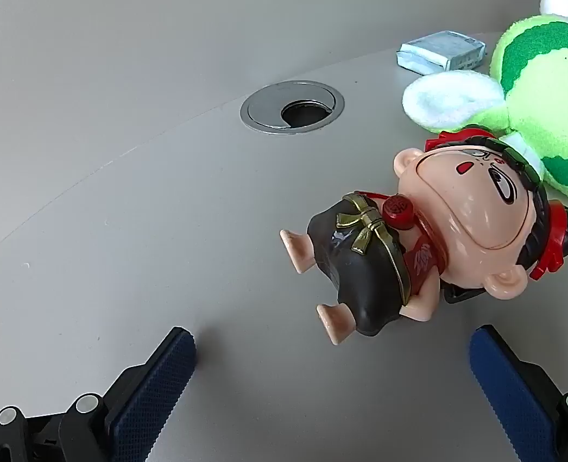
larger camera distance the spot at pixel 78,74 or the spot at pixel 422,429	spot at pixel 78,74
camera-nearest of the spot at pixel 59,142 and the spot at pixel 156,418	spot at pixel 156,418
the spot at pixel 131,2 camera distance (inches)	5.6
depth to the spot at pixel 294,46 (inches)	8.4
sensor-to-spot at pixel 98,104 distance (inches)	6.7
